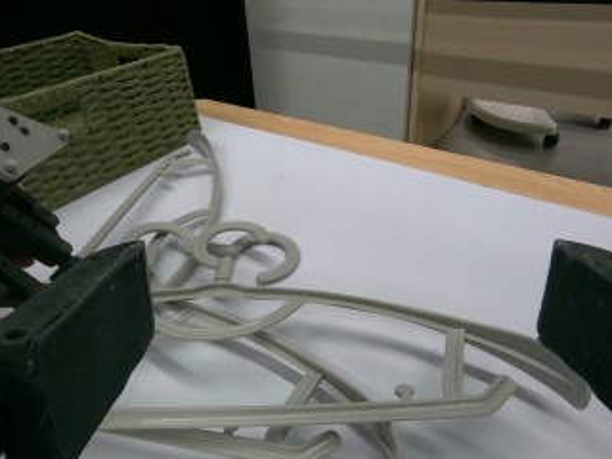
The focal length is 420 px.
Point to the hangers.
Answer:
(228,245)

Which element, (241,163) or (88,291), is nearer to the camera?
(88,291)

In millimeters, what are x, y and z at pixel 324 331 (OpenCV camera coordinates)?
(13, 72, 292)

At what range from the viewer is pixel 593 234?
353 millimetres

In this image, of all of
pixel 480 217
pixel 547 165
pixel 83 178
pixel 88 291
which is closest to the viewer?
pixel 88 291

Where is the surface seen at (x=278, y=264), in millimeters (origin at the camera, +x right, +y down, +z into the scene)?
(-23, 30, 352)

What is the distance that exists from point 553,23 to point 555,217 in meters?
1.06

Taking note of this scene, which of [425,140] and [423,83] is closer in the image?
[423,83]

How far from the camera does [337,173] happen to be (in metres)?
0.47

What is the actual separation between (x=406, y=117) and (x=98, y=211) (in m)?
1.30

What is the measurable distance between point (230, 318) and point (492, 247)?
223mm

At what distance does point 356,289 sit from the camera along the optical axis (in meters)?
0.32

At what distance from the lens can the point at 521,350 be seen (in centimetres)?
24.0

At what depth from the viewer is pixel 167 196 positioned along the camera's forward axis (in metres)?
0.46

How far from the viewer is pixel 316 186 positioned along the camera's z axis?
450 mm

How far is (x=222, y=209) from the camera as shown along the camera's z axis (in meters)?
0.43

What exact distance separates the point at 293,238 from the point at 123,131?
0.26 m

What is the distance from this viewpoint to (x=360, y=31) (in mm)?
1460
